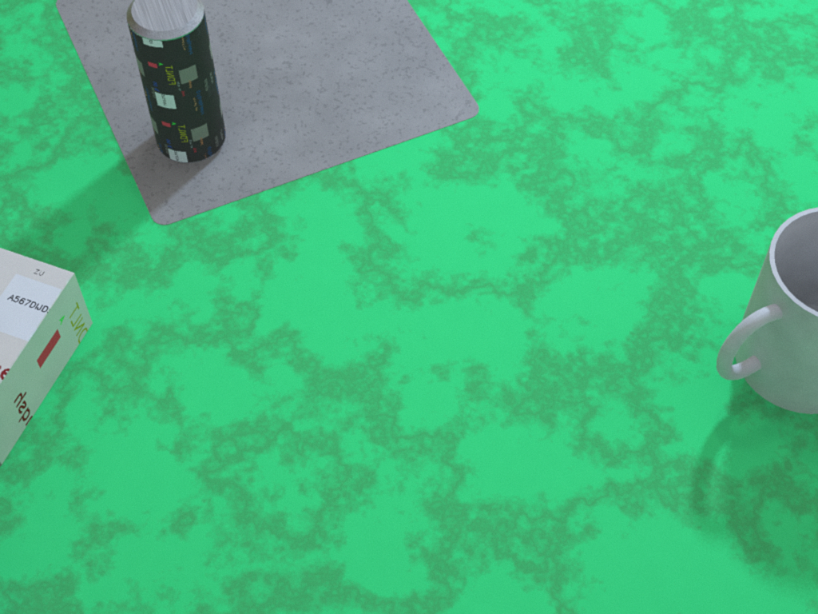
Say the depth of the can at column 178, row 77. (in centimetres)
=> About 90.2 cm from the camera.
Does the mug at column 781, row 322 lie beyond 37 cm of the camera? Return a boolean.
=> true
Need to know if the spot at column 800, row 5 is further from the camera than the spot at column 138, row 601. Return a boolean.
=> true
Does the spot at column 450, row 30 or the spot at column 29, row 289 sit farther from the camera?
=> Farther: the spot at column 450, row 30
Checking: how far is the spot at column 216, row 60 from my camera right now in centimetres?
=> About 104.3 cm from the camera.
Work out how far the spot at column 220, row 50 is from the camera's viewpoint. (in centimetres)
=> Approximately 104.9 cm.
From the camera, how far is the spot at column 328, row 608 in centimetres?
=> Approximately 78.1 cm.
How much distance lies between the spot at column 220, row 50 and the mug at column 781, row 322, point to point in centimetres?
=> I'd say 50.5 cm.
